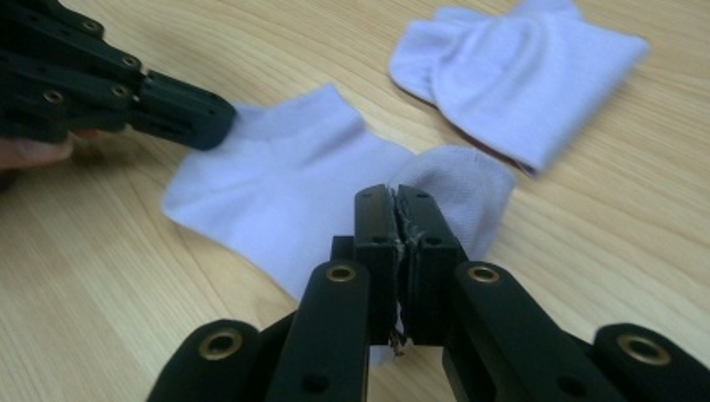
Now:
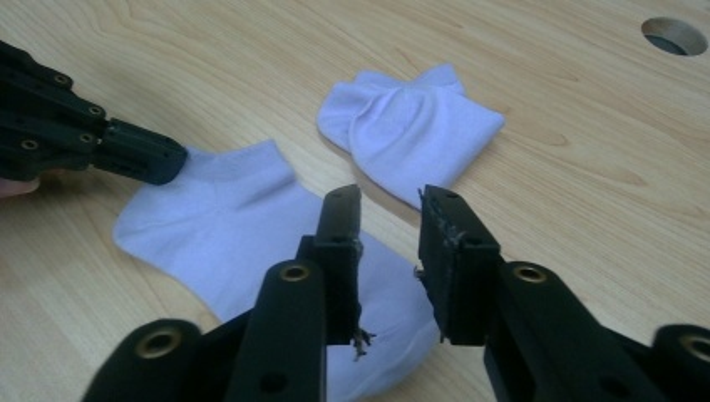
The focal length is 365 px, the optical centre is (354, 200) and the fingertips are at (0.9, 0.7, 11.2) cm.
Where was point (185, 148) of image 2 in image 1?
[232, 105]
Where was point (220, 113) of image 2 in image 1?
[274, 69]
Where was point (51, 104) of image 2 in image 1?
[80, 55]
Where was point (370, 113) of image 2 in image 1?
[457, 53]
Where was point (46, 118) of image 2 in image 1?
[74, 69]
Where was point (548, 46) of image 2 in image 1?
out of view
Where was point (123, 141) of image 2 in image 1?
[162, 96]
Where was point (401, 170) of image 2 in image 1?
[504, 118]
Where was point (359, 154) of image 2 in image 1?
[446, 103]
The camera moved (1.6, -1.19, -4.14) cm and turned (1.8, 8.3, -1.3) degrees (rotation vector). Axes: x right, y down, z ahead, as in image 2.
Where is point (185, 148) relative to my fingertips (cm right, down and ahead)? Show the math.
Match in image 1: (232, 105)
Lens distortion: small
Corrected for the turn = (232, 105) rotated by (-1.8, -8.3, 1.3) degrees = (173, 108)
Parallax in y = 108 - 148 = -40 px
Pixels from centre = 108 - 200 = -92 px
Depth = (focal length * move down - pixels from centre * move ahead) / parallax = (365 * (-1.19) - (-92) * (-4.14)) / (-40) = (-434.35 - 380.88) / (-40) = -815.23 / (-40) = 20.4 cm
Right of the camera = (x - centre x) * depth / focal length = (185 - 354) * 20.4 / 365 = -9.4 cm
Down from the camera = (y - centre y) * depth / focal length = (148 - 200) * 20.4 / 365 = -2.9 cm
From the fingertips = (right, down, depth) - fingertips = (-9.4, -2.9, 20.4) - (0.9, 0.7, 11.2) = (-10.3, -3.6, 9.2) cm
Between the fingers? no
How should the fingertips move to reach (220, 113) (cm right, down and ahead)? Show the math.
Match in image 1: (274, 69)
Lens distortion: small
Corrected for the turn = (274, 69) rotated by (-1.8, -8.3, 1.3) degrees = (221, 74)
Parallax in y = 74 - 113 = -39 px
Pixels from centre = 74 - 200 = -126 px
Depth = (focal length * move down - pixels from centre * move ahead) / parallax = (365 * (-1.19) - (-126) * (-4.14)) / (-39) = (-434.35 - 521.64) / (-39) = -955.99 / (-39) = 24.5 cm
Right of the camera = (x - centre x) * depth / focal length = (220 - 354) * 24.5 / 365 = -9.0 cm
Down from the camera = (y - centre y) * depth / focal length = (113 - 200) * 24.5 / 365 = -5.8 cm
From the fingertips = (right, down, depth) - fingertips = (-9.0, -5.8, 24.5) - (0.9, 0.7, 11.2) = (-9.9, -6.5, 13.3) cm
Between the fingers? no
